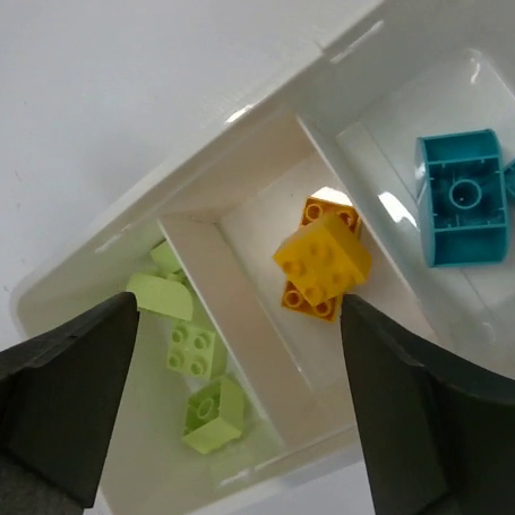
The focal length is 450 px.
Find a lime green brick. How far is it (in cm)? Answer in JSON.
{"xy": [215, 408], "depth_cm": 26.0}
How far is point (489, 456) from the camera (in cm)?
5.5
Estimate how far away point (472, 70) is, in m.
0.23
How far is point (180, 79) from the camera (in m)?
0.29
